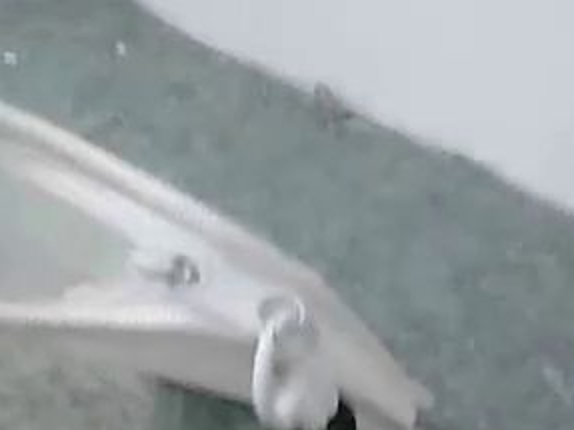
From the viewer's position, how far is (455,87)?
56.8cm

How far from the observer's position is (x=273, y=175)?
0.568 meters

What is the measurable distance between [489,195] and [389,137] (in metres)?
0.086

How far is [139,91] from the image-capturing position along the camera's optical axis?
65.1 centimetres

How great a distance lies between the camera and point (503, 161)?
572 mm

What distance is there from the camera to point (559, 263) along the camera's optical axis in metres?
0.496

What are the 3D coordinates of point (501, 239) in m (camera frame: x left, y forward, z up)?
(-0.123, 0.515, -0.013)

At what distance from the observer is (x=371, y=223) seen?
52.4 centimetres

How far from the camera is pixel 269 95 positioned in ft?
2.138

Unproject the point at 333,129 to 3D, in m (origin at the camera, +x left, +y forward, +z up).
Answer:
(-0.031, 0.611, 0.057)

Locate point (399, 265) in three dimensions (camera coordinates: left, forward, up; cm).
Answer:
(-6.1, 49.1, -2.7)

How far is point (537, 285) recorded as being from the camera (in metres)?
0.479

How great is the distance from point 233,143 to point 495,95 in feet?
0.556

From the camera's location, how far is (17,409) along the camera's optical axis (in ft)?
1.297
